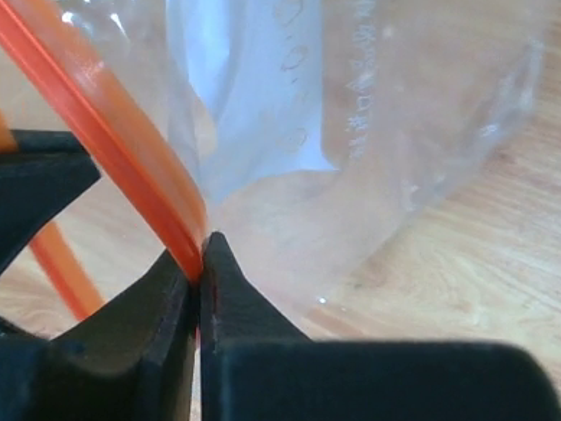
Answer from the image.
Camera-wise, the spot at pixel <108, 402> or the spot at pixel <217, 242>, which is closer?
The spot at pixel <108, 402>
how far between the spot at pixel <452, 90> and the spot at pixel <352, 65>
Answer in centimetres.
About 5.8 cm
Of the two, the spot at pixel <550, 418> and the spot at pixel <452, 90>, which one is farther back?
The spot at pixel <452, 90>
